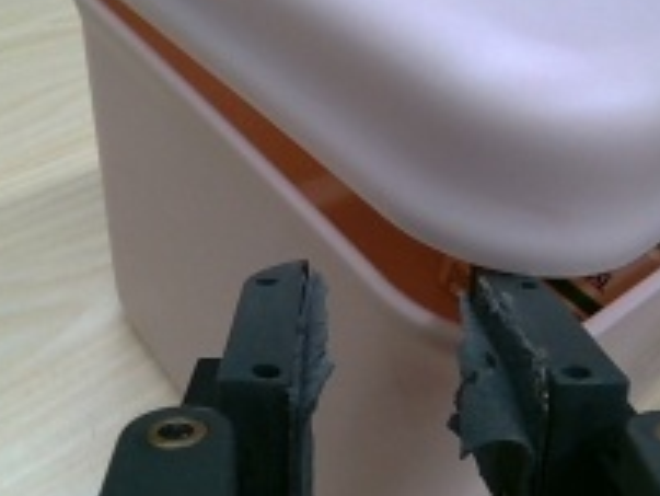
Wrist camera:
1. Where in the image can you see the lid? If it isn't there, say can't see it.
(602, 44)
